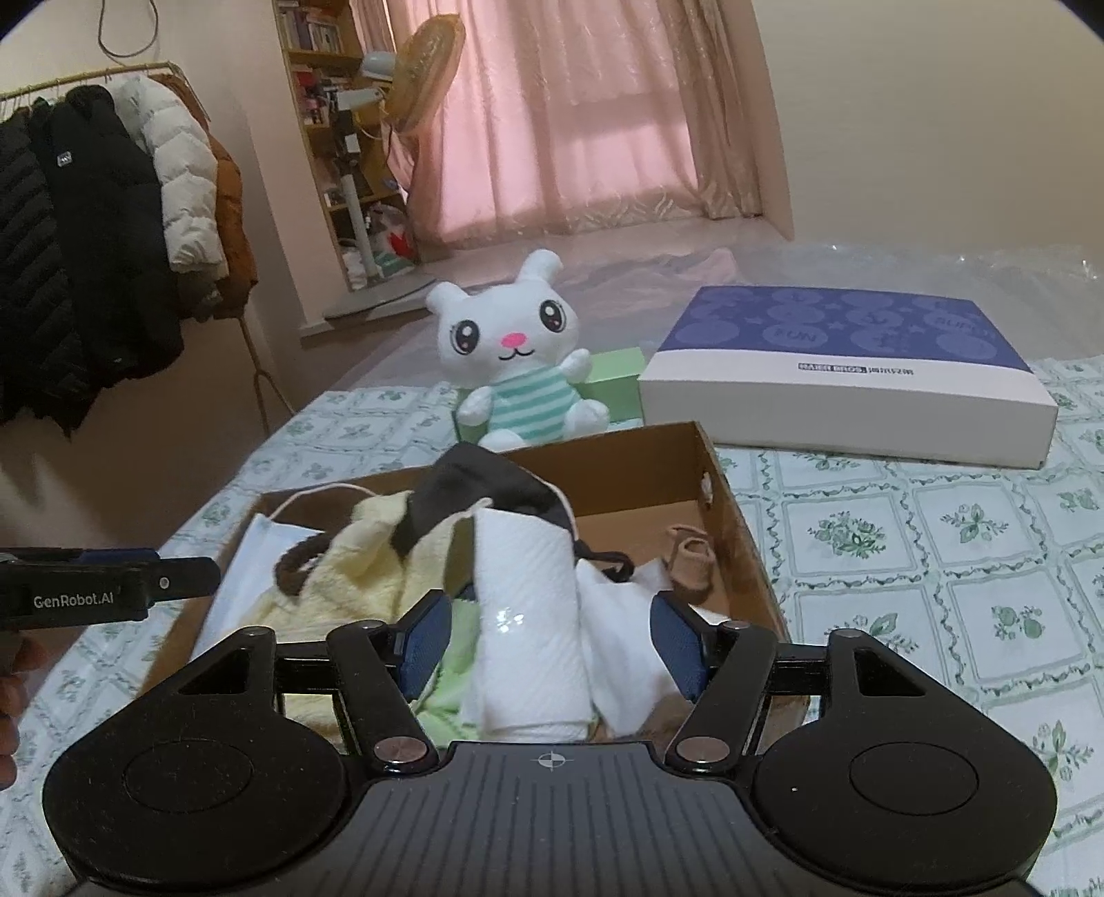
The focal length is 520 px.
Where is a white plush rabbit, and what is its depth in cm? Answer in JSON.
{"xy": [521, 365], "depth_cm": 41.1}
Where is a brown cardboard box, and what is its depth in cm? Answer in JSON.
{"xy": [738, 524], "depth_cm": 23.8}
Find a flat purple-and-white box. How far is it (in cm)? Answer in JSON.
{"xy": [849, 372], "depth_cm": 34.2}
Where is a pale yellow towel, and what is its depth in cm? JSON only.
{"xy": [365, 587], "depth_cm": 26.1}
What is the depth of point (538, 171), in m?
1.723
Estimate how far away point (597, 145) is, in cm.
161.9
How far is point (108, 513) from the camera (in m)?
0.946
